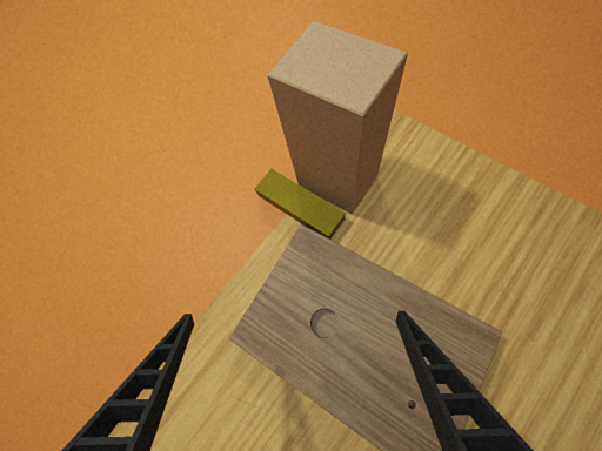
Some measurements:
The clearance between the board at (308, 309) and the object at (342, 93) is 1.2 inches.
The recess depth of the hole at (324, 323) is 0.3 inches.
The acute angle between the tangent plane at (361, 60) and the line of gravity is 90°.
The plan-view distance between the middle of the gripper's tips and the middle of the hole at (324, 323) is 0.4 inches.
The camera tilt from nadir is 21°.
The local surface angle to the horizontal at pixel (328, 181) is 90°.
